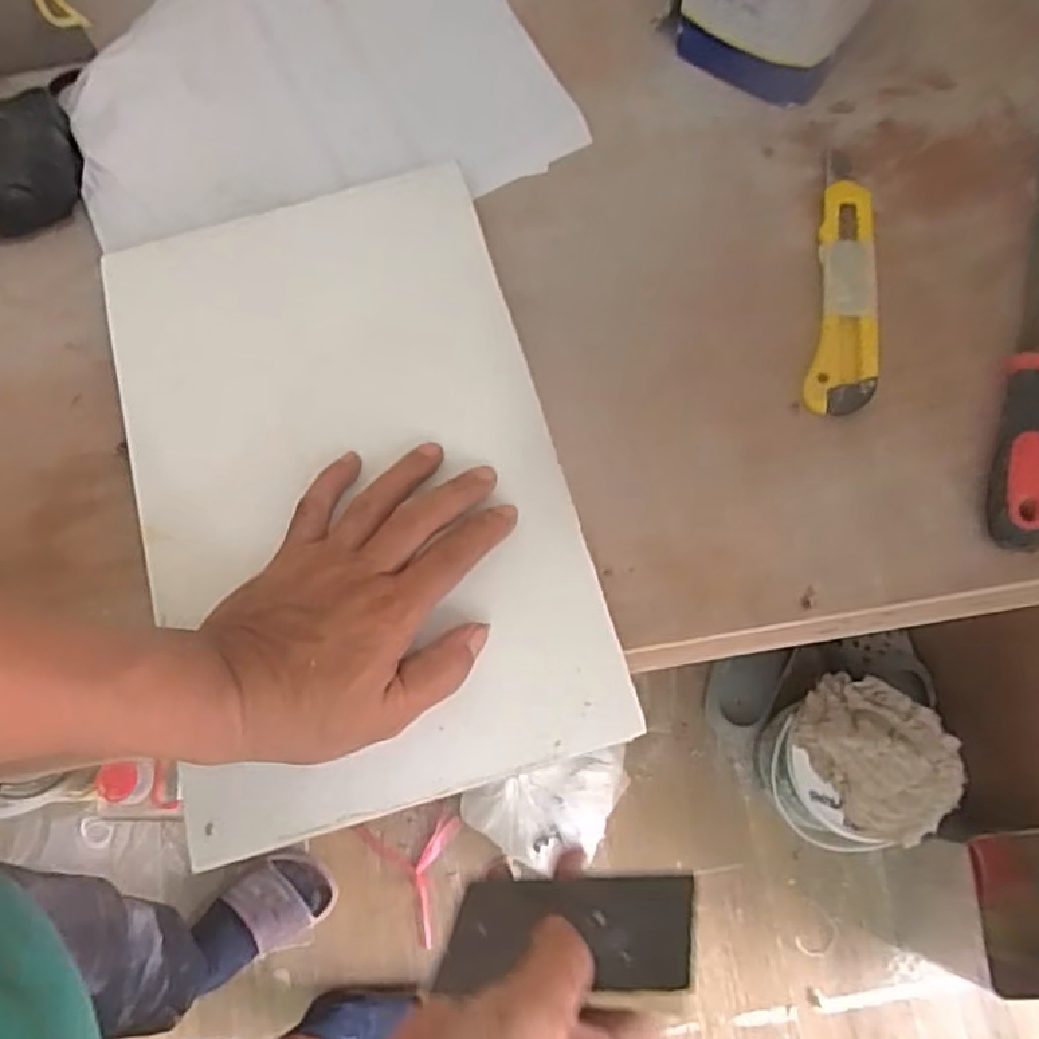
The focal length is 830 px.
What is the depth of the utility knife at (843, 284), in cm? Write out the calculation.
Edges: (843, 156), (818, 416)
Actual size parallel to the image plane ≈ 14.6 cm
Size in pixels = √((843 - 818)² + (416 - 156)²) = 261 px
Depth = focal length × actual size / size in pixels = 830 × 14.6 / 261 = 46.4 cm
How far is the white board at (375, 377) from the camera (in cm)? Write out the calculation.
Edges: (239, 218), (419, 802)
Actual size parallel to the image plane ≈ 31.6 cm
Size in pixels = √((419 - 239)² + (802 - 218)²) = 611 px
Depth = focal length × actual size / size in pixels = 830 × 31.6 / 611 = 42.9 cm
